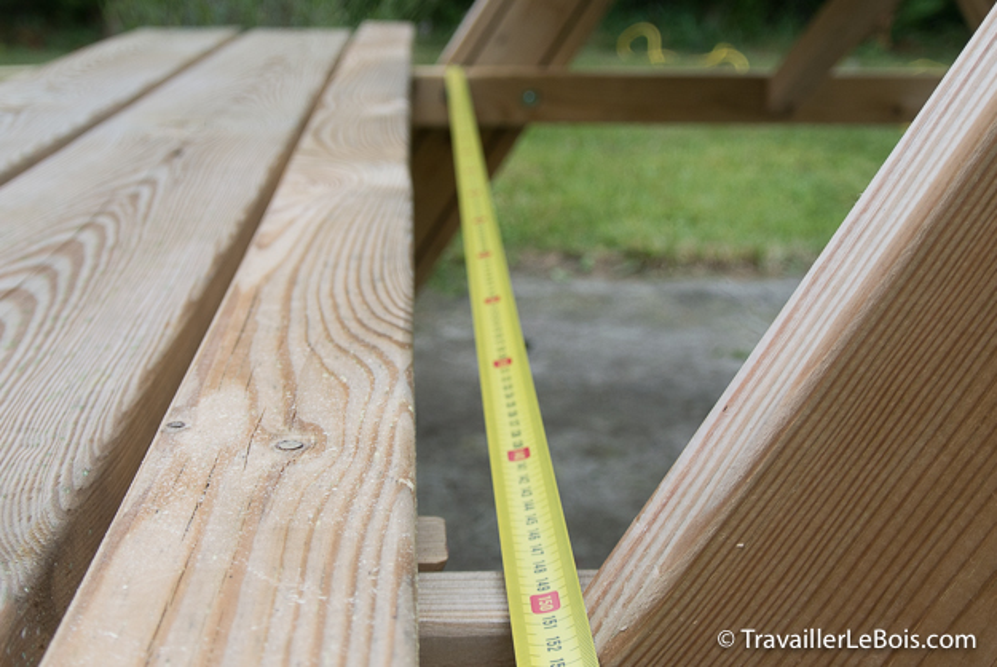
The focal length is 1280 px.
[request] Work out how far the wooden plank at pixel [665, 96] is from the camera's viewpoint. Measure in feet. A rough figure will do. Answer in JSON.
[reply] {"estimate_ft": 6}
